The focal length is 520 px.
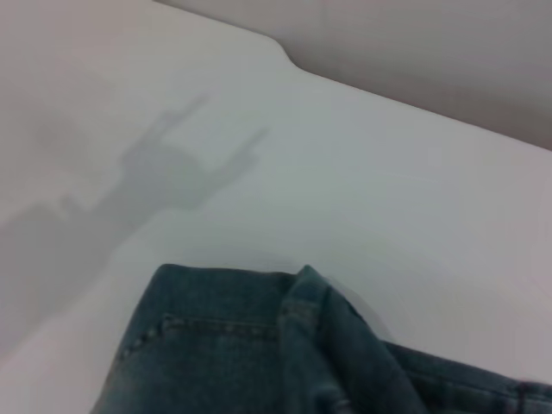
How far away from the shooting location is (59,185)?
1.318 ft

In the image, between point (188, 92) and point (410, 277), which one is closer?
point (410, 277)

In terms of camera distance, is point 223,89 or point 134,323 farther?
point 223,89

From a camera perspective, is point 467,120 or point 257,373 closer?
point 257,373

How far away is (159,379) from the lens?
0.270 meters

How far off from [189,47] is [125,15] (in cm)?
9.9

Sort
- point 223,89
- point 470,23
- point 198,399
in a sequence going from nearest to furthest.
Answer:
point 198,399
point 470,23
point 223,89

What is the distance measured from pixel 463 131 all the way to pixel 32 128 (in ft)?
1.145

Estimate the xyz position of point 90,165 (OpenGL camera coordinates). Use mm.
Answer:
(-149, 34, -410)

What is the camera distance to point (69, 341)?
1.047ft

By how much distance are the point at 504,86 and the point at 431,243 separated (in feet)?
0.416

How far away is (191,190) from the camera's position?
0.378 meters

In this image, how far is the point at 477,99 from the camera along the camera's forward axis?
0.382m

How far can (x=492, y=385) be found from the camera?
26.3 cm

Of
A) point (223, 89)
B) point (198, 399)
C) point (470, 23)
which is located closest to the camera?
point (198, 399)

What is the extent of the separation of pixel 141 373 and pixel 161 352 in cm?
1.5

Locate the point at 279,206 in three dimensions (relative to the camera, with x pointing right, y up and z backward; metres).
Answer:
(-0.002, 0.001, -0.356)

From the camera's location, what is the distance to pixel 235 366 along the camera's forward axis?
27.2 centimetres

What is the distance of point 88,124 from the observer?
44.0cm

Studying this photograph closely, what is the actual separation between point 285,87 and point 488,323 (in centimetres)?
24.2

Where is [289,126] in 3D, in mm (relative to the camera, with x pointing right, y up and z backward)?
(6, 63, -401)

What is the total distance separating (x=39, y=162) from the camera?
0.421 m

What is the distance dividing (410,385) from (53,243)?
0.255m
